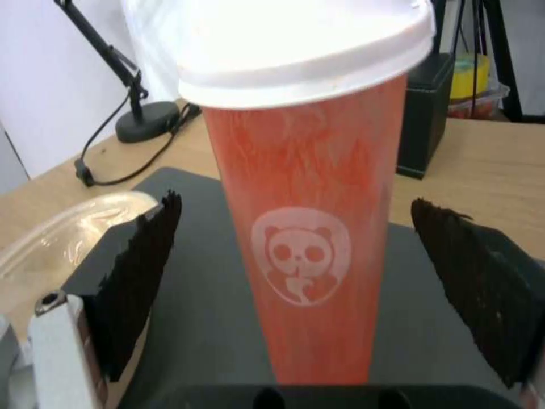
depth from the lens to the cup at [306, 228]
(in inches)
3.4 in
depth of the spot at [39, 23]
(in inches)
29.2 in
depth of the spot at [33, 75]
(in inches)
30.1 in
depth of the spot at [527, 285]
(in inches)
2.8 in
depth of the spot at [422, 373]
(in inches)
7.4 in
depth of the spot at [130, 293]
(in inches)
3.2 in
